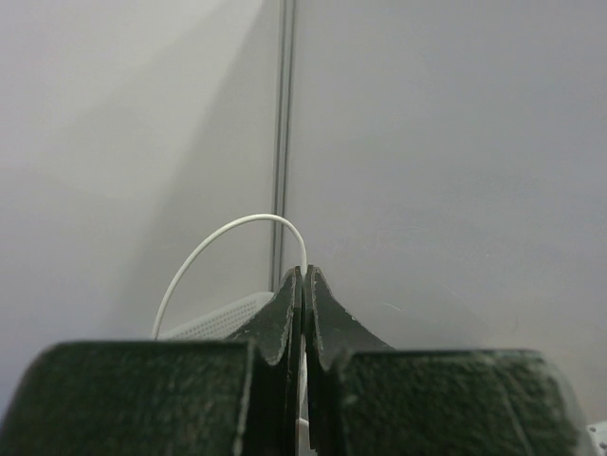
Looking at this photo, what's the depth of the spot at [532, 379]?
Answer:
31 millimeters, roughly.
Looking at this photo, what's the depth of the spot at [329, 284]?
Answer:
988 millimeters, roughly.
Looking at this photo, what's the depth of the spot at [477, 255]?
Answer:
737 millimeters, roughly.
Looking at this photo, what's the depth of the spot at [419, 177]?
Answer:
770 millimeters, roughly.
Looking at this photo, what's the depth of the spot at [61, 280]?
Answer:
632 millimeters, roughly.
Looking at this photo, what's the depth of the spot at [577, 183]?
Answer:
611 millimeters, roughly.
